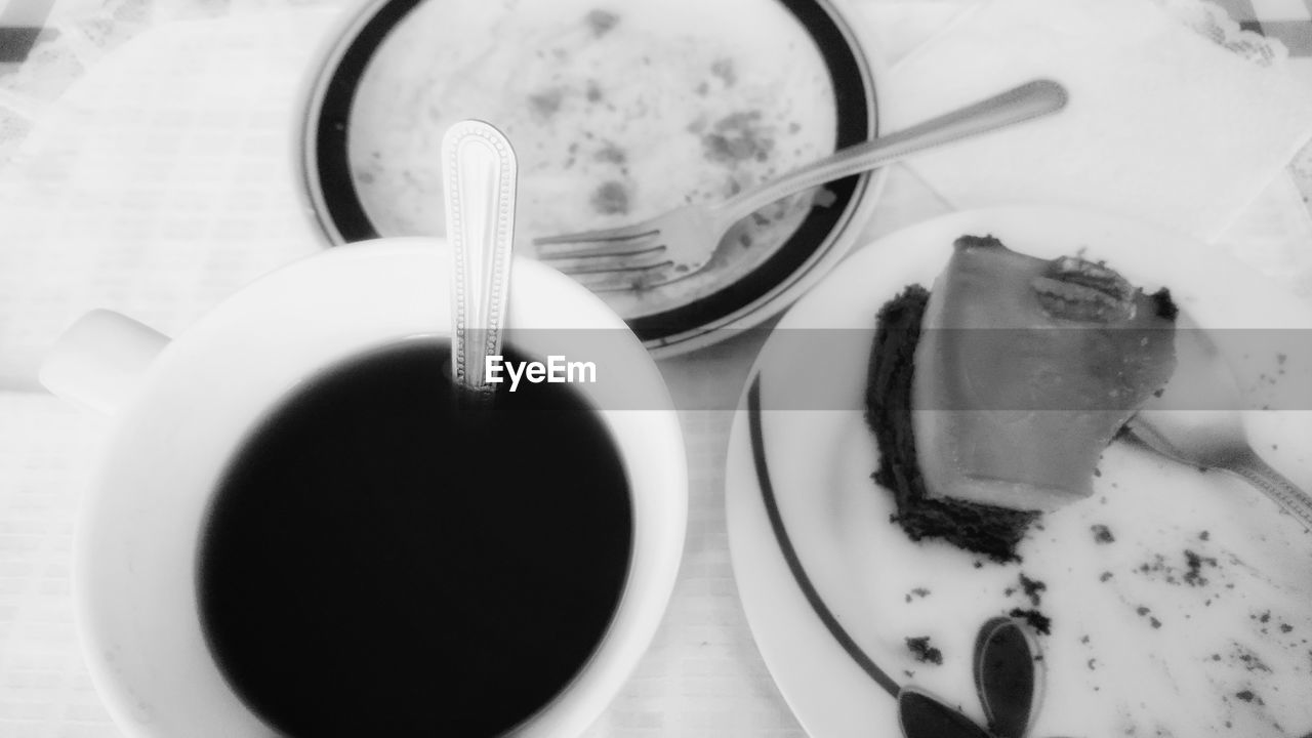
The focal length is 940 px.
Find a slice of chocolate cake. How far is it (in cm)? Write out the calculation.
Position in the image: (1008, 388)
Edges: (895, 520), (1115, 274)
Size in the image = sqrt((1115 - 895)^2 + (520 - 274)^2) = 330 px
True size: about 6.9 cm
Distance from the camera = focal length * true size / size in the image = 940 * 6.9 / 330 = 19.7 cm
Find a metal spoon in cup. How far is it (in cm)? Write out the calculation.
Position in the image: (479, 246)
Edges: (477, 396), (479, 122)
Size in the image = sqrt((479 - 477)^2 + (396 - 122)^2) = 274 px
True size: about 4.3 cm
Distance from the camera = focal length * true size / size in the image = 940 * 4.3 / 274 = 14.8 cm
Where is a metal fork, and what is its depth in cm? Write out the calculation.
Position in the image: (710, 222)
Edges: (568, 274), (1064, 88)
Size in the image = sqrt((1064 - 568)^2 + (274 - 88)^2) = 530 px
True size: about 12.0 cm
Distance from the camera = focal length * true size / size in the image = 940 * 12.0 / 530 = 21.3 cm
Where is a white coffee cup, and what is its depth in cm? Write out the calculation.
Position in the image: (231, 401)
Edges: (84, 500), (666, 401)
Size in the image = sqrt((666 - 84)^2 + (500 - 401)^2) = 590 px
True size: about 9.3 cm
Distance from the camera = focal length * true size / size in the image = 940 * 9.3 / 590 = 14.8 cm
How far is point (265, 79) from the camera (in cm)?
25.5
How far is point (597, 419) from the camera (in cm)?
16.3
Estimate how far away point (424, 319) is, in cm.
16.8
